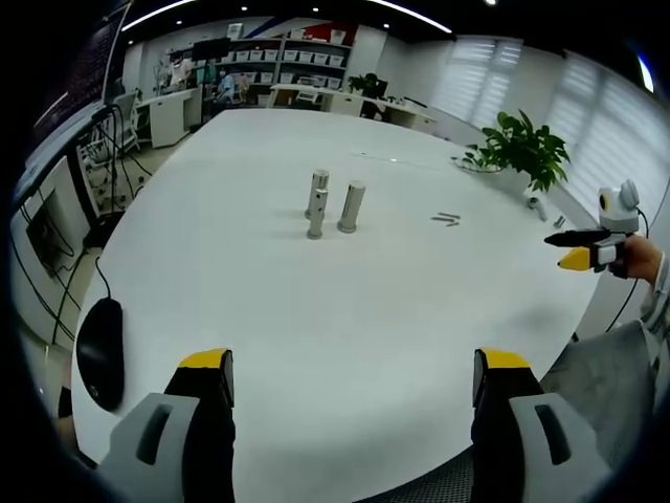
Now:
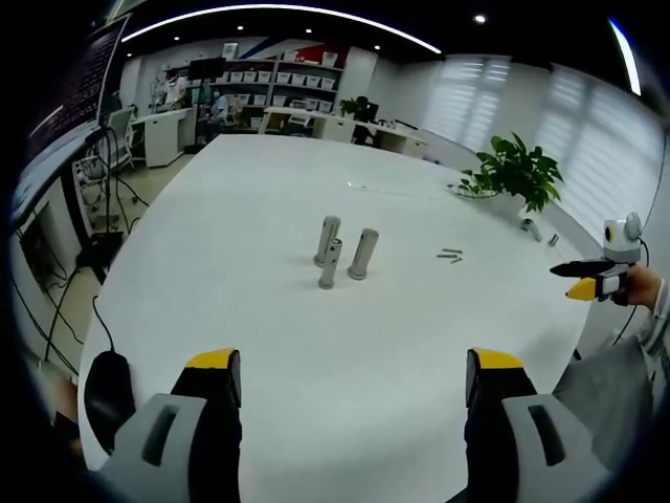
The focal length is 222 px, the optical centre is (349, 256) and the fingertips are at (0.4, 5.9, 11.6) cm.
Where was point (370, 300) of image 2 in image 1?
[357, 252]
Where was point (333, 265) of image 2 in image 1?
[320, 215]
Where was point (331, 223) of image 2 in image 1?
[319, 175]
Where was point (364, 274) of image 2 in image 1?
[354, 227]
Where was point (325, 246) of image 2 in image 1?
[313, 197]
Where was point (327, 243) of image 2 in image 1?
[314, 193]
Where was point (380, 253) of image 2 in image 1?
[370, 208]
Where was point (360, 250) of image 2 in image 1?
[348, 203]
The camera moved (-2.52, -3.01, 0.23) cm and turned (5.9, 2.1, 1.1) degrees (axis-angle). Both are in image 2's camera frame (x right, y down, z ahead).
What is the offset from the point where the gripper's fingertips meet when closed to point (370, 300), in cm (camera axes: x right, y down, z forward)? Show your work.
In image 1: (357, 252)
Lens distortion: small
Corrected for the turn = (357, 252) rotated by (-5.9, -2.1, -1.1) degrees = (349, 275)
Parallax in y = 275 - 300 = -25 px
Pixels from centre = 275 - 256 = 19 px
Depth = (focal length · move down - pixels from centre · move ahead) / parallax = (222 · (-3.01) - 19 · 0.23) / (-25) = (-668.22 - 4.37) / (-25) = -672.59 / (-25) = 26.9 cm
Right of the camera = (x - centre x) · depth / focal length = (370 - 349) · 26.9 / 222 = 2.5 cm
Down from the camera = (y - centre y) · depth / focal length = (300 - 256) · 26.9 / 222 = 5.3 cm
From the fingertips = (right, down, depth) - fingertips = (2.5, 5.3, 26.9) - (0.4, 5.9, 11.6) = (2.1, -0.6, 15.3) cm
Between the fingers? no
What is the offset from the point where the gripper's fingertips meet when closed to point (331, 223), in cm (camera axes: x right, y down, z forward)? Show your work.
In image 1: (319, 175)
Lens distortion: too large to triangulate
Depth ≈ 25.0 cm
Right of the camera = (x - centre x) · depth / focal length = (331 - 349) · 25.0 / 222 = -2.0 cm
Down from the camera = (y - centre y) · depth / focal length = (223 - 256) · 25.0 / 222 = -3.7 cm
From the fingertips = (right, down, depth) - fingertips = (-2.0, -3.7, 25.0) - (0.4, 5.9, 11.6) = (-2.4, -9.6, 13.4) cm
Between the fingers? no
